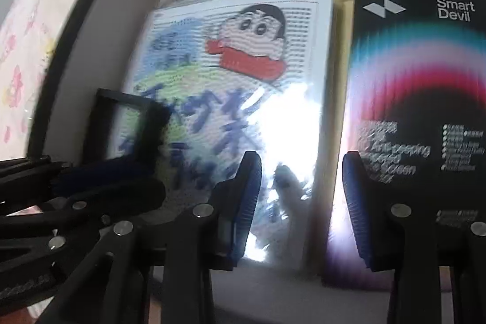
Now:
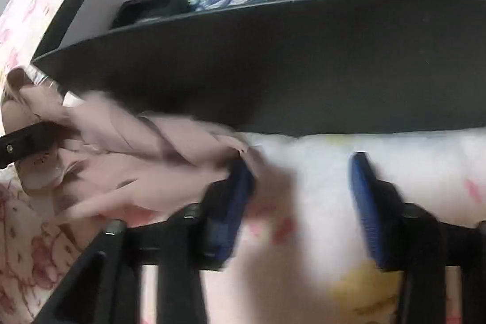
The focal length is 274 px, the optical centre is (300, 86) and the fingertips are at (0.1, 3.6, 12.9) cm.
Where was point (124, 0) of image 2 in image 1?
[99, 85]
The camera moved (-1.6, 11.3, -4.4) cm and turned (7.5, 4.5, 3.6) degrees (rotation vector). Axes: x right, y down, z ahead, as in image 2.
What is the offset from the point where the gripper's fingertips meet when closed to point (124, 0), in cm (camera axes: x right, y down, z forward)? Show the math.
Match in image 1: (99, 85)
Lens distortion: too large to triangulate
Estimated depth ≈ 21.3 cm
Right of the camera ≈ -16.8 cm
Down from the camera ≈ -8.2 cm
From the fingertips = (right, down, depth) − fingertips = (-16.8, -8.2, 21.3) − (0.1, 3.6, 12.9) = (-16.9, -11.8, 8.4) cm
Between the fingers? no
